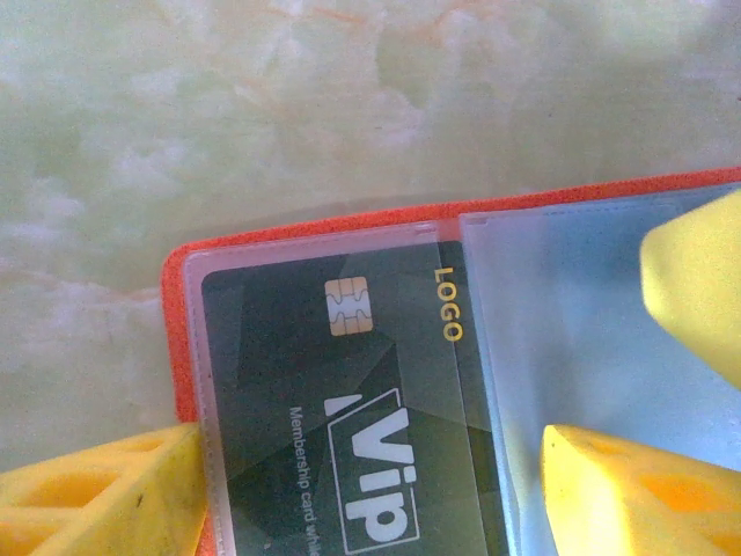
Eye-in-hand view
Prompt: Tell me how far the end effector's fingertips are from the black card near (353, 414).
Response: 6 millimetres

